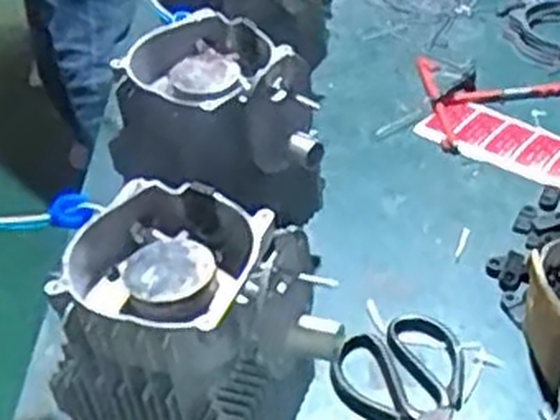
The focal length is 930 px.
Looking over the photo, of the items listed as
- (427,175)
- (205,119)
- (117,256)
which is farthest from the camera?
(427,175)

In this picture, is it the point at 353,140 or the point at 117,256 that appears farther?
the point at 353,140

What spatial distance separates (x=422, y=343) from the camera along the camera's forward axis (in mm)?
756

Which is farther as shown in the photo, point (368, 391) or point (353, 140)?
point (353, 140)

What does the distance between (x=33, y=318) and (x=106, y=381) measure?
1.370 metres

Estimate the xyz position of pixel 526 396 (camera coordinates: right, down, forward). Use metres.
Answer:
(0.192, 0.147, 0.705)

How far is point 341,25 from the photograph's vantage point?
1154mm

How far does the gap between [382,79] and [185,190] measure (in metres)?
0.514

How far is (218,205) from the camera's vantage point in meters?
0.602

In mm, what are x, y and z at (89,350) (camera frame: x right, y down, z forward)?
(-105, 80, 554)

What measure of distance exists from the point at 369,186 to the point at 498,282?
0.182 meters

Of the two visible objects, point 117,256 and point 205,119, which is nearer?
point 117,256

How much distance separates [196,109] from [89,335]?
20.2cm

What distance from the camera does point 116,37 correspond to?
5.303ft

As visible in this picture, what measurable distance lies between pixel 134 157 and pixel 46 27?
3.327 feet

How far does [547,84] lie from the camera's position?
102.4 centimetres

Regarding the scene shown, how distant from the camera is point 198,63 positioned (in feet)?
2.447

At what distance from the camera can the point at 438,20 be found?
3.827 ft

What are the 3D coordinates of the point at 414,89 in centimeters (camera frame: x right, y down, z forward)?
(15.1, -13.6, 103.9)

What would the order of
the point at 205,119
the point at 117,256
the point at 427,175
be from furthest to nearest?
the point at 427,175 > the point at 205,119 > the point at 117,256

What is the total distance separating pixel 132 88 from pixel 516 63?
53.9 centimetres

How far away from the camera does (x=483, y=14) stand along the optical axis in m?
1.161

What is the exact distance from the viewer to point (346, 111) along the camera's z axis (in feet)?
3.321
